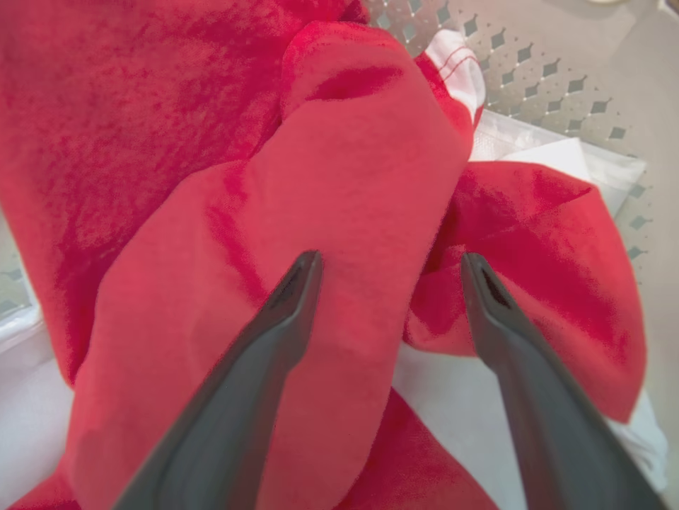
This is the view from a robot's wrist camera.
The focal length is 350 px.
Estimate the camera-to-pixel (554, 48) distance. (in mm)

123 mm

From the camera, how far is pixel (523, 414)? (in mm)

64 mm

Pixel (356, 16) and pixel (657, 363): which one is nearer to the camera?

pixel (657, 363)

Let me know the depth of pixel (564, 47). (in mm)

121 mm

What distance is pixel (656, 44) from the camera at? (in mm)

99 mm

